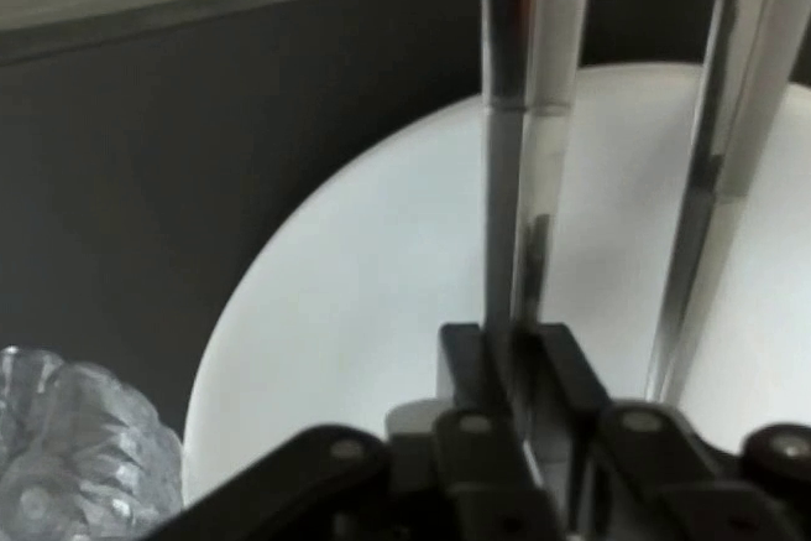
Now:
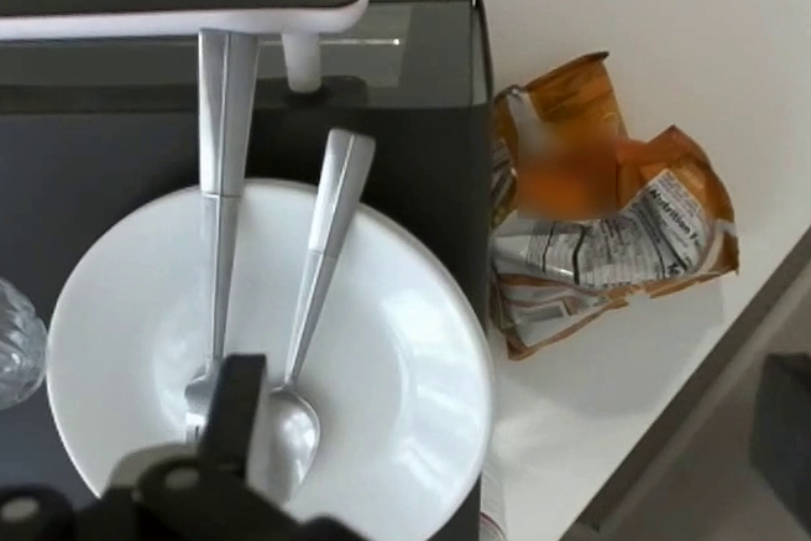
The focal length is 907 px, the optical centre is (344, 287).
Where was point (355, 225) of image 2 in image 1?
[776, 126]
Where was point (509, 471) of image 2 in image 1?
hidden
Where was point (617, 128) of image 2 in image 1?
out of view
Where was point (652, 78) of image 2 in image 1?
out of view
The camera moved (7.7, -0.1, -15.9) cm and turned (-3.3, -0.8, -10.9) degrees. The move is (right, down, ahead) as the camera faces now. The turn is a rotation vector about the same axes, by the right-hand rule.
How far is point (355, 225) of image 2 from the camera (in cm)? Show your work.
In image 1: (776, 126)
Lens distortion: small
Corrected for the turn = (776, 126) rotated by (3.3, 0.8, 10.9) degrees = (824, 158)
Parallax in x = 824 - 355 = 469 px
Pixels from centre = 824 - 344 = 480 px
Depth = (focal length · move right - pixels from centre · move ahead) / parallax = (907 · 7.7 - 480 · (-15.9)) / 469 = (6983.9 - (-7632)) / 469 = 14615.9 / 469 = 31.2 cm
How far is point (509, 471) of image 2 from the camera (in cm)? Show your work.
In image 1: hidden, so can't triangulate
Depth ≈ 61.8 cm
